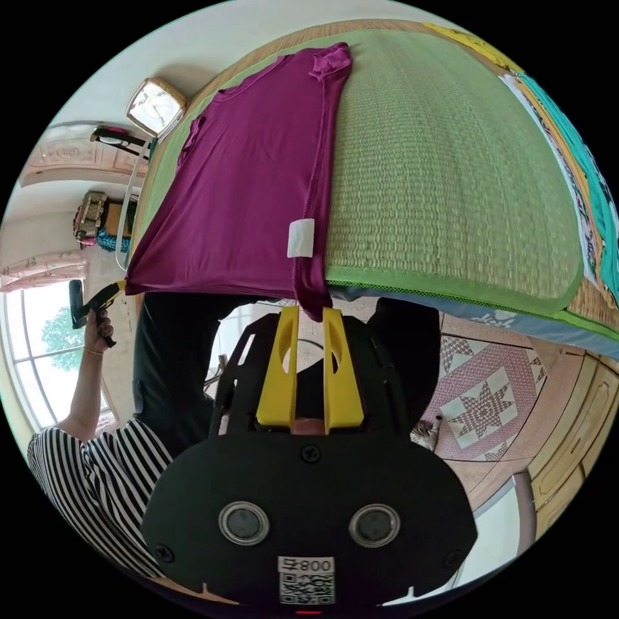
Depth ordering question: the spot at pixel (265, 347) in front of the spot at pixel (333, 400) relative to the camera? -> No.
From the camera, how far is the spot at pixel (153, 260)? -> Roughly 28.0 cm from the viewpoint.
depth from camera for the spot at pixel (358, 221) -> The spot at pixel (358, 221) sits about 13.9 cm away.
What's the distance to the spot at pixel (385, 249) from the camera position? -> It's 12.8 cm away.
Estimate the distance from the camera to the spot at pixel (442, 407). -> The spot at pixel (442, 407) sits about 57.5 cm away.
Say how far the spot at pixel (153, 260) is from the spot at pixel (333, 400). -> Best guess: 42.4 cm.
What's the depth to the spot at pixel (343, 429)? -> I'd estimate 5.9 cm.
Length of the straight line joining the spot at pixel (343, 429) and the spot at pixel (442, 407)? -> They're about 82.0 cm apart.
